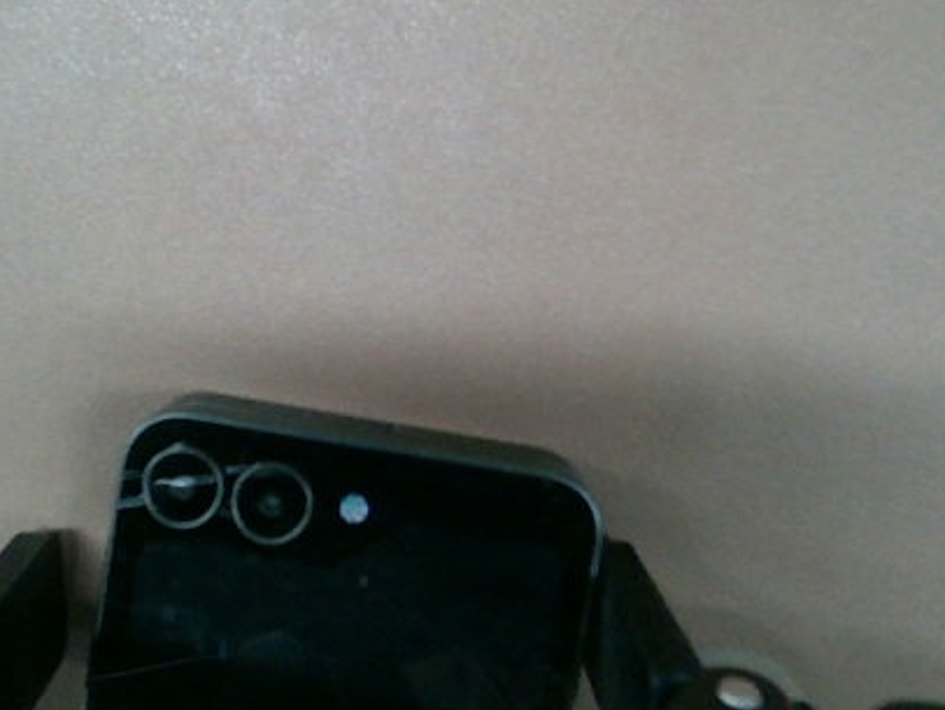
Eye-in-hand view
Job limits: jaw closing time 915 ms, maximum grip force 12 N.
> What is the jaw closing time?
The jaw closing time is 915 ms.
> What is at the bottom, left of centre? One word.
Phone
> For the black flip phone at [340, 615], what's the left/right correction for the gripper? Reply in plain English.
Compared with the fingertips, the black flip phone at [340, 615] sits off to the side by 0.3 cm to the right.
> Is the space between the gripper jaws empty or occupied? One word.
Occupied
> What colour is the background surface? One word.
Beige
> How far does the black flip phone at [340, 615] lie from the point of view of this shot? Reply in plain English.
The black flip phone at [340, 615] appears at a camera distance of 13.0 cm.
